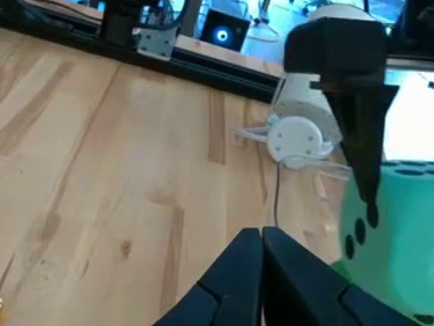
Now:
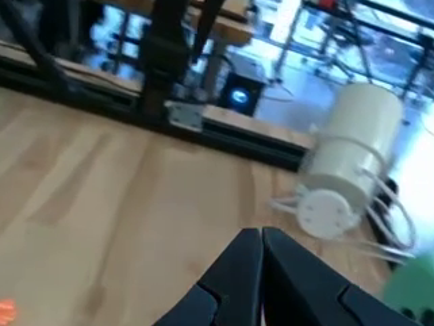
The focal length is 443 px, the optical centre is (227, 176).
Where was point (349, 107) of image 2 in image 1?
hidden
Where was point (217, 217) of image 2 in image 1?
[184, 146]
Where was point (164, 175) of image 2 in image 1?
[129, 104]
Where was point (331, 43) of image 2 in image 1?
out of view
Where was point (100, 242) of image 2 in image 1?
[57, 170]
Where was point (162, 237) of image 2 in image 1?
[125, 165]
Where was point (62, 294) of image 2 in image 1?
[14, 221]
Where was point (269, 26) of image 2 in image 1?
out of view
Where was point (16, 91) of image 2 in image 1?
out of view
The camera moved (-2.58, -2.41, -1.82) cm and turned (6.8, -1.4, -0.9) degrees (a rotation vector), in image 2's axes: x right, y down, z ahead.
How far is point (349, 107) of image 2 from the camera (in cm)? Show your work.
In image 1: hidden, so can't triangulate
Depth: about 59.8 cm
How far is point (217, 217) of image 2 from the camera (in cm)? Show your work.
In image 1: (184, 146)
Lens distortion: small
Without the rotation = (184, 146) rotated by (-6.8, 1.4, 0.9) degrees = (195, 198)
Shift in x = 195 - 217 = -22 px
Pixels from centre = 195 - 227 = -32 px
Depth = (focal length * move right - pixels from centre * move ahead) / shift = (443 * (-2.58) - (-32) * (-1.82)) / (-22) = (-1142.94 - 58.24) / (-22) = -1201.18 / (-22) = 54.6 cm
